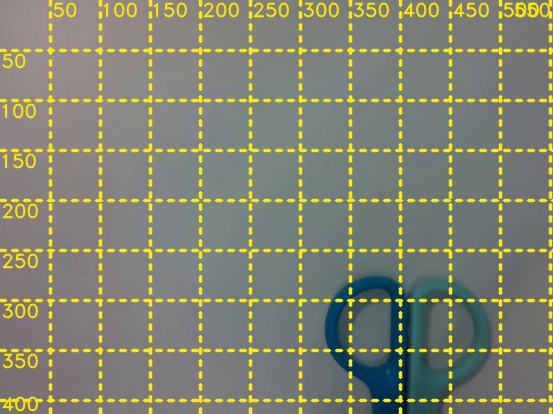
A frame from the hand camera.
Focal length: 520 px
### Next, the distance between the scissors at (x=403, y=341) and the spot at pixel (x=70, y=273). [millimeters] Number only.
118

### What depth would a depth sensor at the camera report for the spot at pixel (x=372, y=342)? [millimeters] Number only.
180

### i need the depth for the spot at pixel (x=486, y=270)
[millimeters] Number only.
178

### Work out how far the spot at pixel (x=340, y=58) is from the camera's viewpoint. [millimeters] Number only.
182

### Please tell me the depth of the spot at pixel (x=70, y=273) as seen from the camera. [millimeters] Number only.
189

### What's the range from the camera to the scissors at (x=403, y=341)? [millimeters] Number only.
174

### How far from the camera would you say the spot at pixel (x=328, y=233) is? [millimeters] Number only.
182

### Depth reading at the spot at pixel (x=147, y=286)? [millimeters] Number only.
186

